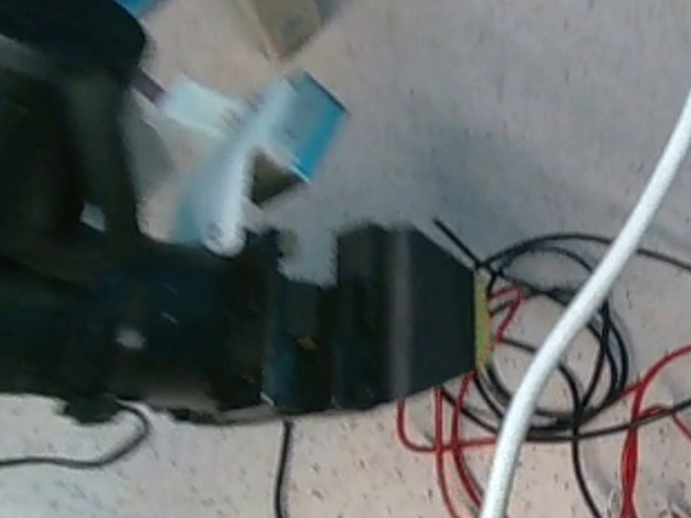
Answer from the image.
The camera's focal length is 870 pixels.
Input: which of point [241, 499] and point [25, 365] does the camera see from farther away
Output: Point [241, 499].
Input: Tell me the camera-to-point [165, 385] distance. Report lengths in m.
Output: Around 0.284 m.
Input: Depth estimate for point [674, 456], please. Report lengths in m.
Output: Around 0.385 m.
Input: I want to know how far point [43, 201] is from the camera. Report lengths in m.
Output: Around 0.232 m.
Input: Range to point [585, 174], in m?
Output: Around 0.460 m.
